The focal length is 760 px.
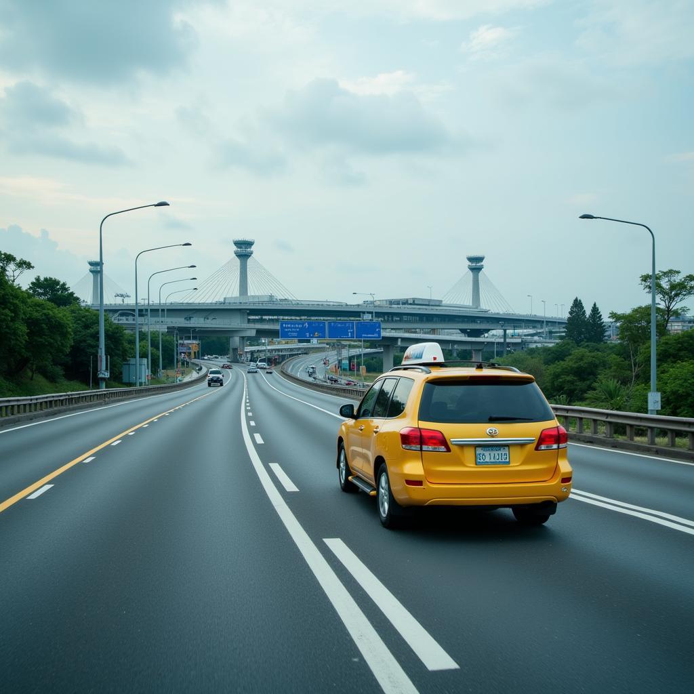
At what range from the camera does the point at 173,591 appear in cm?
564

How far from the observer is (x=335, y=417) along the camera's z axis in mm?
29375

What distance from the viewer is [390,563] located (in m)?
6.53

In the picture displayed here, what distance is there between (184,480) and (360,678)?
7.97 meters

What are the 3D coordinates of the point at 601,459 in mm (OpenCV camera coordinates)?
(4908, 2176, 14734)

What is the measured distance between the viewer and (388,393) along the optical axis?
891 cm

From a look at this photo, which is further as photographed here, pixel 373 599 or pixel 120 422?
pixel 120 422

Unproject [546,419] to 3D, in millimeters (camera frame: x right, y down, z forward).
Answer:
(2012, 735, 7703)

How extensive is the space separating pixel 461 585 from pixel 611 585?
1149 millimetres

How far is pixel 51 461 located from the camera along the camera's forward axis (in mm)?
14164

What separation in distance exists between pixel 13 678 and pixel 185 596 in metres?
1.60

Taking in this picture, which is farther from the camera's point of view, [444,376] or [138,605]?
[444,376]

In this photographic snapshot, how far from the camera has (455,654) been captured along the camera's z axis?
172 inches

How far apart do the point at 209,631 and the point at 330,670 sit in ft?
3.23

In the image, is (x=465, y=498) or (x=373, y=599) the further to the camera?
(x=465, y=498)

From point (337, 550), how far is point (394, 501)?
980mm

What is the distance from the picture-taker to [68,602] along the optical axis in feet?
17.6

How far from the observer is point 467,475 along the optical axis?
7.35 meters

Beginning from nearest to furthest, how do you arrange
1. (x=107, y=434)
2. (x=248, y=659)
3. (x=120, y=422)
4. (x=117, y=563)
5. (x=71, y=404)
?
1. (x=248, y=659)
2. (x=117, y=563)
3. (x=107, y=434)
4. (x=120, y=422)
5. (x=71, y=404)

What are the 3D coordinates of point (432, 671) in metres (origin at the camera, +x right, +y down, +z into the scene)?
(0.46, 1.75, 4.11)

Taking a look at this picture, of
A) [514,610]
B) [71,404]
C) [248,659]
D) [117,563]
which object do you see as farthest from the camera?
[71,404]

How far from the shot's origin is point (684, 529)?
25.6ft

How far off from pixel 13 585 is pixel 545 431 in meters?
4.95
